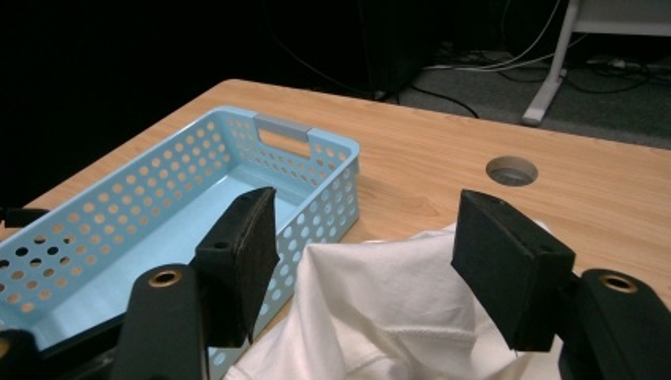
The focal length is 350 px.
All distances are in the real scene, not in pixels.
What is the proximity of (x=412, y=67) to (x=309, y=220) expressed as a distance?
5.287 ft

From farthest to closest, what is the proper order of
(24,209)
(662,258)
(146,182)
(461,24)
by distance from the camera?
(461,24), (24,209), (146,182), (662,258)

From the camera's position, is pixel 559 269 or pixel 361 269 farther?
pixel 361 269

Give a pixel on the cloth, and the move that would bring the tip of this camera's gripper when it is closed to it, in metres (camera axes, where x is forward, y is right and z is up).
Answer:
(388, 315), offset (0.042, 0.015, -0.050)

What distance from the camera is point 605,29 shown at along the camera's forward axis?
1.365 metres

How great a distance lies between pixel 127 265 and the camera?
0.353 meters

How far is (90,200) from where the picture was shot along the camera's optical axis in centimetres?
32.5

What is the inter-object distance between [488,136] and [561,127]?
1.213m

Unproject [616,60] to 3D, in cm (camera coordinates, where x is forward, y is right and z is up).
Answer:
(159.6, 131.7, 60.3)

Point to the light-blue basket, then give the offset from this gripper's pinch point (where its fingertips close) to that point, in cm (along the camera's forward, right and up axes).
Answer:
(159, 206), offset (26.8, -20.4, -1.2)

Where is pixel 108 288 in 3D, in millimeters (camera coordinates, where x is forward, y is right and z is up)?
(335, -222, -97)

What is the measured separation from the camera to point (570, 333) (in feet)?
0.214

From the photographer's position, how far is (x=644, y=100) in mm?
1404

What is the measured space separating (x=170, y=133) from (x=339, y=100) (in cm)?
27.8

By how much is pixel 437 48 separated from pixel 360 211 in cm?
183.3

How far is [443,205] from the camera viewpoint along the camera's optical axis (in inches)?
13.52

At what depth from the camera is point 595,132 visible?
1314 millimetres

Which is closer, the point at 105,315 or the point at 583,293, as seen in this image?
the point at 583,293

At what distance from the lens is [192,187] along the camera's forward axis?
406 mm
